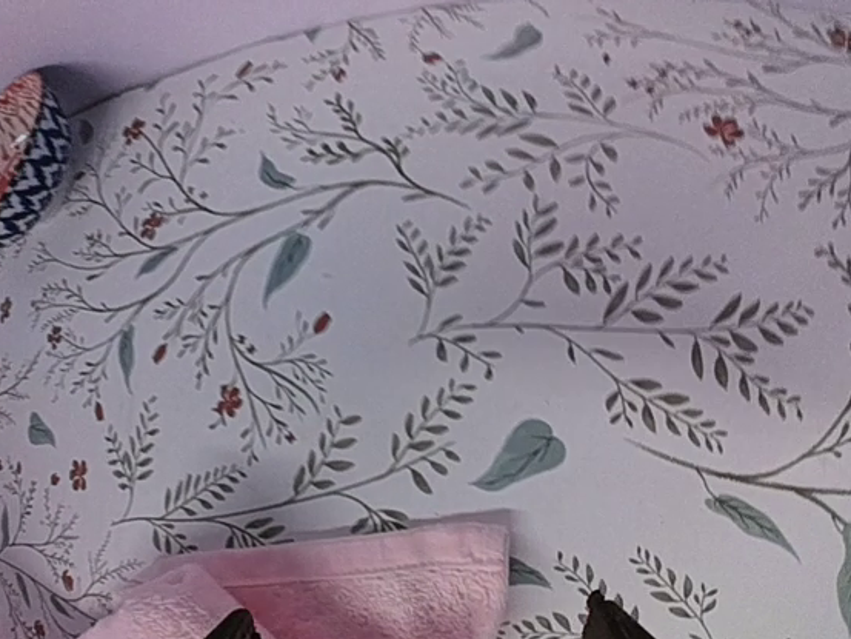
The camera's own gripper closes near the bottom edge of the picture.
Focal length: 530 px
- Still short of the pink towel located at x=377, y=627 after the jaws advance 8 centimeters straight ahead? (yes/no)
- no
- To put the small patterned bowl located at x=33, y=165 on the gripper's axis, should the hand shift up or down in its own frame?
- up
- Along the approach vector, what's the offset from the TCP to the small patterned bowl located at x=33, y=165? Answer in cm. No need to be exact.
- approx. 17 centimeters
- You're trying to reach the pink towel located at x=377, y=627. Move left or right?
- left
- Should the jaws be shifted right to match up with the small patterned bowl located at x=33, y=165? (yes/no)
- no
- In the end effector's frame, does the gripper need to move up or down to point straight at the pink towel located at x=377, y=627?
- down
